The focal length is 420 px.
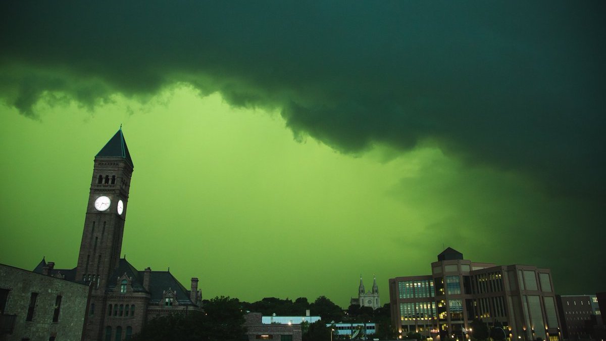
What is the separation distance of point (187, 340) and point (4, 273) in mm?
37943

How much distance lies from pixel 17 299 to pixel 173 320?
3629 centimetres

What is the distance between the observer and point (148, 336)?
71.1 meters

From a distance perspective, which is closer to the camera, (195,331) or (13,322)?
(13,322)

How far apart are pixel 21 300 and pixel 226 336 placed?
36.7 metres

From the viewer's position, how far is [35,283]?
39.3 metres

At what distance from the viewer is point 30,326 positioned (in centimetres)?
3878

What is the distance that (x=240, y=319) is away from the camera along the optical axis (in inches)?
2832

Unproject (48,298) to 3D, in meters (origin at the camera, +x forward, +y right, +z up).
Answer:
(41.22, -25.14, -12.68)

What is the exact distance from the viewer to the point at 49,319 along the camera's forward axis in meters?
41.3

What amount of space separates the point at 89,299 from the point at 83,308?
1911 millimetres

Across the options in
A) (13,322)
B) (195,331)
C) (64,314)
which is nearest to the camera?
(13,322)

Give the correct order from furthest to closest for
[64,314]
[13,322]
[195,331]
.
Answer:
[195,331] → [64,314] → [13,322]

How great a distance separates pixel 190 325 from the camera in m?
68.8

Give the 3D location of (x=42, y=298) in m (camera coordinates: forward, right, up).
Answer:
(40.28, -25.20, -12.35)

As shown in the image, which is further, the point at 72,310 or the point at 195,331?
the point at 195,331

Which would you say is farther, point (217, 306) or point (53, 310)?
point (217, 306)

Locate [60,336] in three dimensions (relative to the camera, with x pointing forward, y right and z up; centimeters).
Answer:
(4288, -2491, -1709)

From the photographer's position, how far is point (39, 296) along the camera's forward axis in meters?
39.9

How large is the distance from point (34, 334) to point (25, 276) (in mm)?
5791

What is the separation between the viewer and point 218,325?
6875cm

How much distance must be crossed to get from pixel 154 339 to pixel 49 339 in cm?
2981

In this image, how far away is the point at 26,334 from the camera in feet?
126
